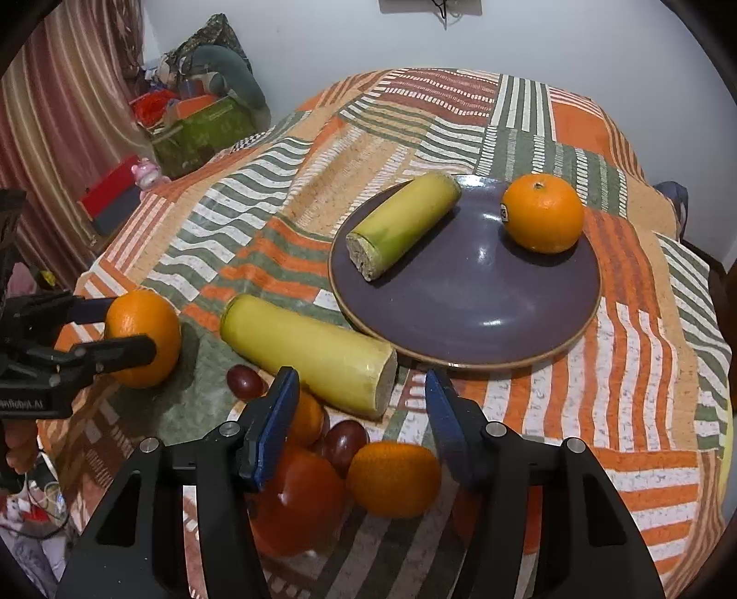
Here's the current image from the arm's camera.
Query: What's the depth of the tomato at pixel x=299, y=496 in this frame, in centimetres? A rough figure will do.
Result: Measured from the camera, the tomato at pixel x=299, y=496 is 8 cm away.
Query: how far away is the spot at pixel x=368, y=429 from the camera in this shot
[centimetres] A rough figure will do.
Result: The distance between the lens and the spot at pixel x=368, y=429 is 13 cm.
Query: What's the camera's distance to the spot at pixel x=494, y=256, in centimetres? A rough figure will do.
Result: From the viewpoint of this photo, the spot at pixel x=494, y=256 is 18 cm away.
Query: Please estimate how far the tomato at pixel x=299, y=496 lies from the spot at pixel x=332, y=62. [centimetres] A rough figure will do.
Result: A string stretched from the tomato at pixel x=299, y=496 to the spot at pixel x=332, y=62 would measure 148 cm.
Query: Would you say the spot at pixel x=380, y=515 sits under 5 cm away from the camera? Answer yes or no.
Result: No
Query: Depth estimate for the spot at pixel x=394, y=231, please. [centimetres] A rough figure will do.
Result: Relative to the camera, the spot at pixel x=394, y=231 sits at a depth of 18 cm.
